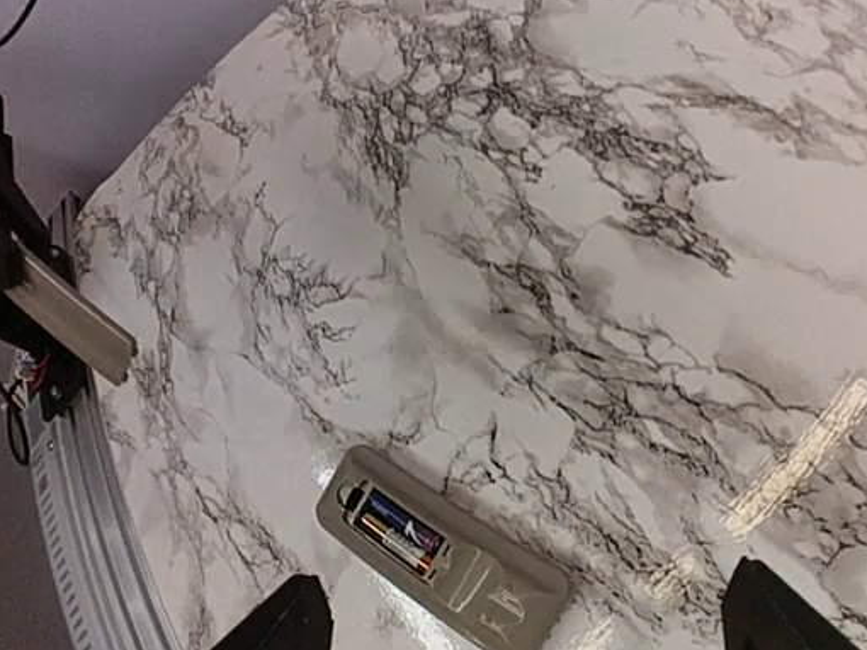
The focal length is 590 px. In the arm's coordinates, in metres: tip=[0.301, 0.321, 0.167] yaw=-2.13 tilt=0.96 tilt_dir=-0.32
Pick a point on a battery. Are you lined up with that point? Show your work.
Battery: at (383, 518)
Where the gripper would land, going straight down: (639, 582)
Error right in the image ~ -0.113 m
Error up in the image ~ 0.030 m
Image right, in the arm's axes = (cos(yaw), sin(yaw)) = (cos(-2.13), sin(-2.13)) = (-0.531, -0.848)
Image up, in the arm's axes = (-sin(yaw), cos(yaw)) = (0.848, -0.531)
Move = error right * image right + error up * image up = -0.113 * (-0.531, -0.848) + 0.030 * (0.848, -0.531) = (0.085, 0.080) m
Target = tip + move = (0.301, 0.321) + (0.085, 0.080) = (0.386, 0.401) m
Length of the move = sqrt(0.085**2 + 0.080**2) = 0.117 m
Lined up (within 0.02 m)? 0.117 >= 0.02, so no
